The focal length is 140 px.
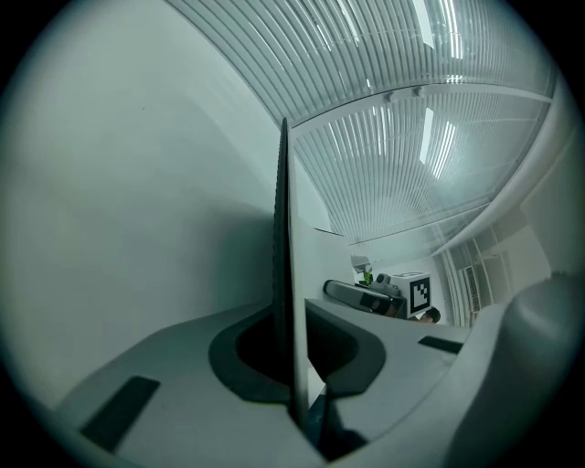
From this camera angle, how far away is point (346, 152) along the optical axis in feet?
1.494

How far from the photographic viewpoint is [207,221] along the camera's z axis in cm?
11.6

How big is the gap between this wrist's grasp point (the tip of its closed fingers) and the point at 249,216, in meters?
0.115

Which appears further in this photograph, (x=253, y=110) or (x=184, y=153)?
(x=253, y=110)

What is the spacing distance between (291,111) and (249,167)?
0.290 m

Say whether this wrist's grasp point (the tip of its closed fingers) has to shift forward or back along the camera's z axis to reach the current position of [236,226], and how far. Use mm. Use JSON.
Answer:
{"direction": "forward", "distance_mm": 37}

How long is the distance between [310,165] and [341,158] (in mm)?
125

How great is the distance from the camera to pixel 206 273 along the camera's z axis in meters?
0.104

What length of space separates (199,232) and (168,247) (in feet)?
0.098

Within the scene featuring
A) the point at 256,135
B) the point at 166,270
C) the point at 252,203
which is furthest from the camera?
the point at 256,135

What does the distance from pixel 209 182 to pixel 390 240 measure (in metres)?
1.747

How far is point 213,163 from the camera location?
0.427ft

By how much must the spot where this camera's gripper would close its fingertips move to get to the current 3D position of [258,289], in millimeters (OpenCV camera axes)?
(-49, 13, 44)

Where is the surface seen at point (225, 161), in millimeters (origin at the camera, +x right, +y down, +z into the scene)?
(-82, -88, 147)

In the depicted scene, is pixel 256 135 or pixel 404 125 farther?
pixel 404 125

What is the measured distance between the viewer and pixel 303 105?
0.305m

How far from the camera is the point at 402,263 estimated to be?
260.7 cm

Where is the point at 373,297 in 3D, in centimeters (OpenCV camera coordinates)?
(12.2, 9.7, 18.1)

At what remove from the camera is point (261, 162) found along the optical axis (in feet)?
0.730

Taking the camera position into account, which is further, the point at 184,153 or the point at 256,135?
the point at 256,135

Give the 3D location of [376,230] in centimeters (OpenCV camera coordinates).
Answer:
(74.7, -2.4, 113.2)

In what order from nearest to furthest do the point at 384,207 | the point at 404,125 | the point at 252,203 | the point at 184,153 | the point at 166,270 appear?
the point at 166,270, the point at 184,153, the point at 252,203, the point at 404,125, the point at 384,207

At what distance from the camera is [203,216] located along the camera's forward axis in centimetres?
11.2

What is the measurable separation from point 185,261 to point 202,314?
0.045 metres

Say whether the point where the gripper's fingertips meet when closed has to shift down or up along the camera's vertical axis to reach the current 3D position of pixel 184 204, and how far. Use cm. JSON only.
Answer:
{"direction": "up", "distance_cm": 7.8}

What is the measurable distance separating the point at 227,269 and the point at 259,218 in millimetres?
86

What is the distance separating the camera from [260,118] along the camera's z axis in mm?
248
